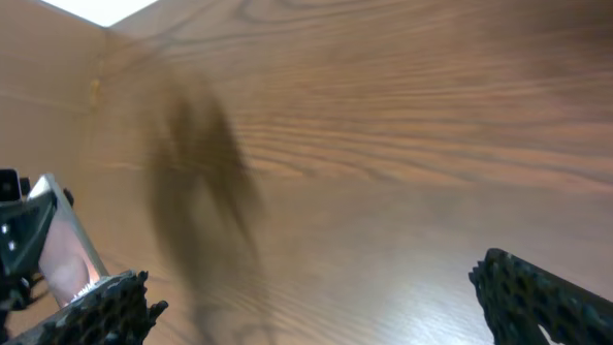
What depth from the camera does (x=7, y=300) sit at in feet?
1.13

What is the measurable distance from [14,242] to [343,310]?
33.8cm

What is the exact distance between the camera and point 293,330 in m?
0.39

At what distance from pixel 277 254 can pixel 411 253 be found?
6.61 inches

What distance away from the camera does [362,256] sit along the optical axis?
350mm

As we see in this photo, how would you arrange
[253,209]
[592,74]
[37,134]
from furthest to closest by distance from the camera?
1. [37,134]
2. [253,209]
3. [592,74]

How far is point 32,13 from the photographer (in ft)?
2.32

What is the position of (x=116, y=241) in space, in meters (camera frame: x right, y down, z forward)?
(-0.381, 0.138, 0.661)

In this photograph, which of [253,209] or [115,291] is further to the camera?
[253,209]

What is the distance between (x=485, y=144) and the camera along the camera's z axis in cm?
29.4

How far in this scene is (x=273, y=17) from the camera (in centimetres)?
46.6

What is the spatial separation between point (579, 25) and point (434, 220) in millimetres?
193

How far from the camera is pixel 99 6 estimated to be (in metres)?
0.73

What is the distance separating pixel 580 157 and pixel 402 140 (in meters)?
0.14

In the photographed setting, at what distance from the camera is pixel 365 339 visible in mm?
339

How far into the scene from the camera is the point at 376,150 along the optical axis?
0.35m

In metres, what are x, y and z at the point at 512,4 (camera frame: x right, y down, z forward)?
(0.181, -0.147, 0.293)

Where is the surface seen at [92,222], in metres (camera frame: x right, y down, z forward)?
(-0.478, 0.112, 0.733)

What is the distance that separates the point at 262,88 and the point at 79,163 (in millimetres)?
596

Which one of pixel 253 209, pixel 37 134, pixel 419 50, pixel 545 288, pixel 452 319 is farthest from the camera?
pixel 37 134

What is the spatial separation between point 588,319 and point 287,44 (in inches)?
17.21

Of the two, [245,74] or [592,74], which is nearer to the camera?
[592,74]

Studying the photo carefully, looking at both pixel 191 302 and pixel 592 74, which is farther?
pixel 191 302
